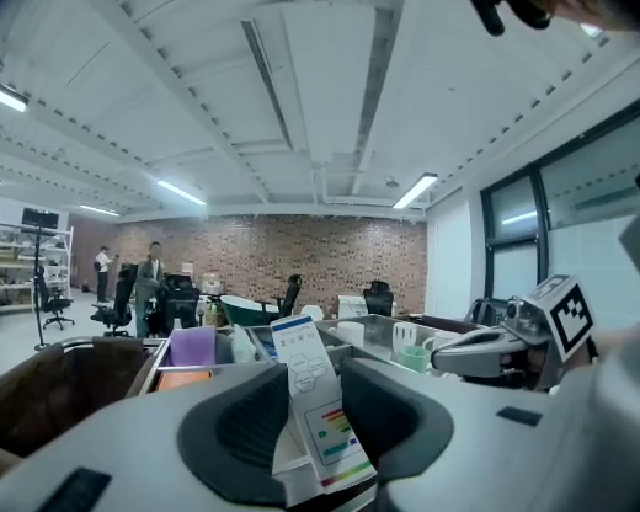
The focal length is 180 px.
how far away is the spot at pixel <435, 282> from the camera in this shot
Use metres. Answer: about 3.520 metres
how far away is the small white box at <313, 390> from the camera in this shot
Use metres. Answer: about 0.093 metres
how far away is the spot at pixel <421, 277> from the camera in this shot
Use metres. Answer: about 3.853 metres
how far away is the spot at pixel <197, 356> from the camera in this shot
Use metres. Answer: about 0.319 metres
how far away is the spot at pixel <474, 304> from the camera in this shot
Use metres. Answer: about 1.854 metres
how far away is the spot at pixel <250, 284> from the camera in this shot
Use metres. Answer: about 3.877 metres
